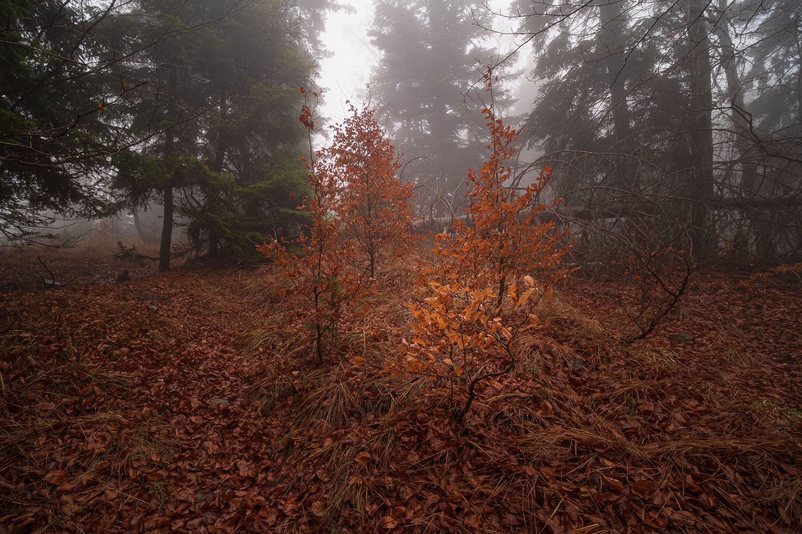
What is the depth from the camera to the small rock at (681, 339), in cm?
362.1
